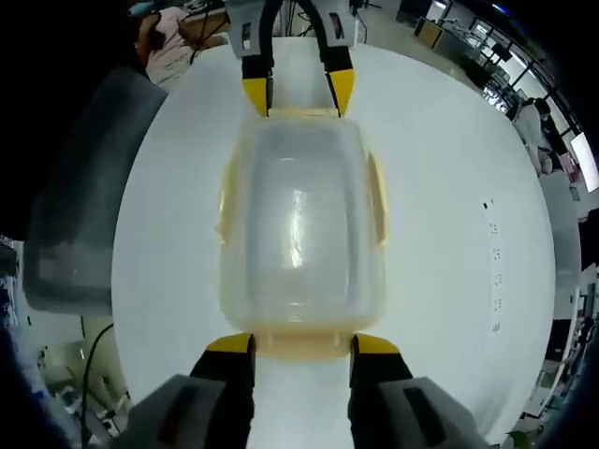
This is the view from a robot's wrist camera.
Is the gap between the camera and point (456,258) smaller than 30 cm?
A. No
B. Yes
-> B
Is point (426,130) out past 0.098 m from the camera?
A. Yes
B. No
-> A
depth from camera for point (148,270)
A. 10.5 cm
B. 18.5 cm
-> B
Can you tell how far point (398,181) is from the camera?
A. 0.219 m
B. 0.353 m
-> A
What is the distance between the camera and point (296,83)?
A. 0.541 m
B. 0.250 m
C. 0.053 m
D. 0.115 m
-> B
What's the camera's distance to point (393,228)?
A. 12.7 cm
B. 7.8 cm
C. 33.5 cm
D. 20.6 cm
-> D
